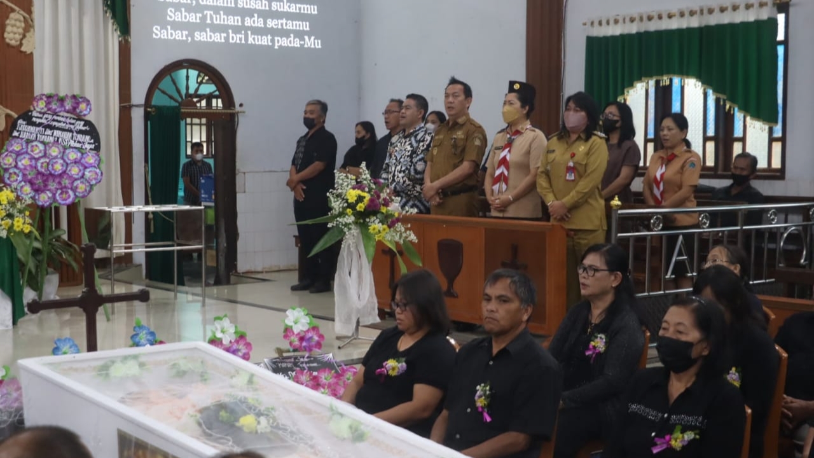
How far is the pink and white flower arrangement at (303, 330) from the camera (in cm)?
444.9
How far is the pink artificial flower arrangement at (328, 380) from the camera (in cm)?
403.1
